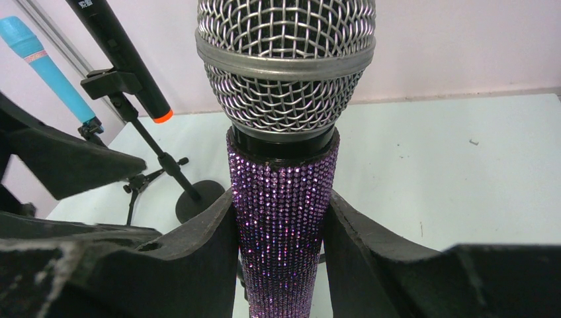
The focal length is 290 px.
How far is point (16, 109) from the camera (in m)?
0.204
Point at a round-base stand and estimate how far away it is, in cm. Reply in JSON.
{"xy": [190, 208], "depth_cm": 57.6}
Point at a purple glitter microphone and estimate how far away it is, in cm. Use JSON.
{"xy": [285, 50], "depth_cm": 6.3}
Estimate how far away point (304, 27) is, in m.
0.062
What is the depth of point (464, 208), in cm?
43.9
